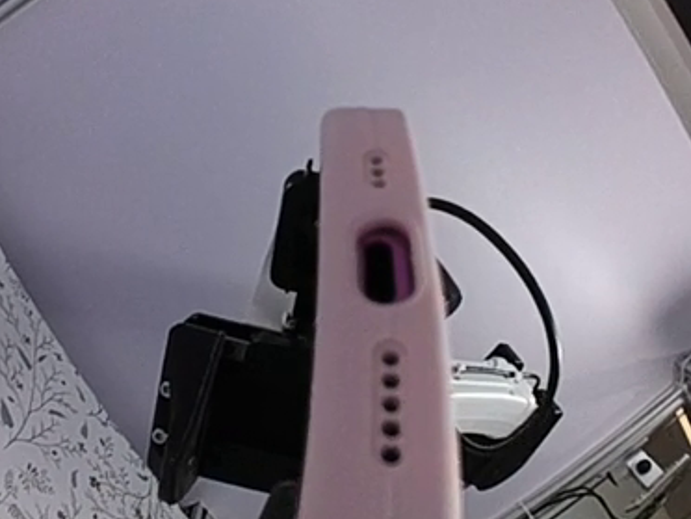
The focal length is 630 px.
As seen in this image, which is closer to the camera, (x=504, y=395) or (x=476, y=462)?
(x=504, y=395)

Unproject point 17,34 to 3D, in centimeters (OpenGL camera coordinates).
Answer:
(-45.8, 30.0, -75.8)

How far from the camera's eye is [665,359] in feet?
2.982

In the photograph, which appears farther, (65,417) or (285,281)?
(65,417)

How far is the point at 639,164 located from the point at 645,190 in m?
0.040

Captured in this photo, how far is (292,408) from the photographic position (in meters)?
0.255

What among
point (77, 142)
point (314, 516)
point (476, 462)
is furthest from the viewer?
point (77, 142)

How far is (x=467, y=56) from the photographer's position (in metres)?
0.832

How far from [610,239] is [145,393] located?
0.693 m

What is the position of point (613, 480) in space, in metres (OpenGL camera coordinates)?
(0.417, -0.356, -0.900)

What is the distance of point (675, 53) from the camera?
2.316 metres

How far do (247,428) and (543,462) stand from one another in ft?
2.498

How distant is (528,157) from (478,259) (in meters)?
0.160

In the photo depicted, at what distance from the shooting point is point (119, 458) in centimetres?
72.7

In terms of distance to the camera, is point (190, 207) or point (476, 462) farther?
point (190, 207)

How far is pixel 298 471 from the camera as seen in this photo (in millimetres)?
255

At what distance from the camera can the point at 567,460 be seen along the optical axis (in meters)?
0.902

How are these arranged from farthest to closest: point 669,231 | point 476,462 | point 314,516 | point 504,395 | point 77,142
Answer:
point 669,231 > point 77,142 > point 476,462 > point 504,395 > point 314,516

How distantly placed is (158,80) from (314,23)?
22.3cm

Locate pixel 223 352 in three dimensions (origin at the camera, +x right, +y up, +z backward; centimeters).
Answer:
(-4.9, -3.8, -25.3)

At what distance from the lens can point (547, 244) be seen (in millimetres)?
869

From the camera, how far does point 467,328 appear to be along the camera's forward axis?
86.7 cm

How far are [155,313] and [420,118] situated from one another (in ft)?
1.444
